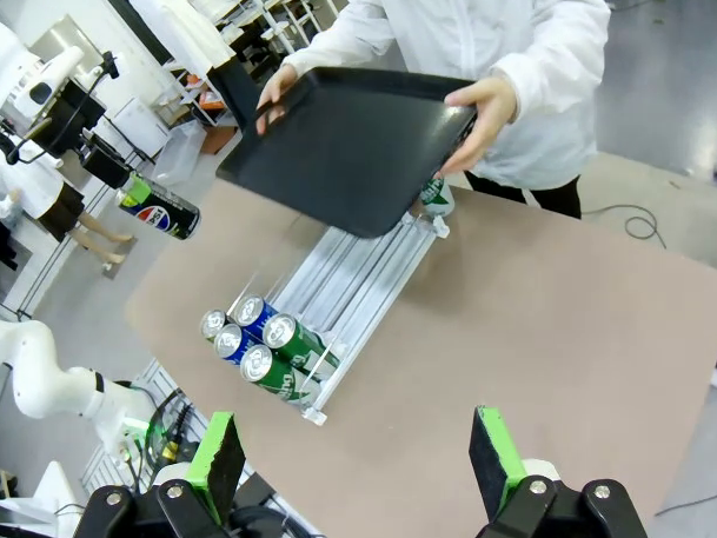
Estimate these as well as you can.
how far behind the point at (337, 148), depth-wise, is the point at (206, 392)? 143 mm
how far behind the point at (485, 124), depth-wise, is the point at (706, 442)? 517 mm
how far behind the point at (351, 390), depth-wise, is the point at (67, 245)? 3219 mm
Range to the point at (542, 34)? 480 mm
Estimate how far the point at (206, 392) lies from the point at (337, 148) in the physical scene. 496 mm
distance from the point at (542, 34) to the point at (67, 245)? 4751 mm
Compute the norm of the vector from the point at (485, 124) to the point at (351, 390). 415 mm
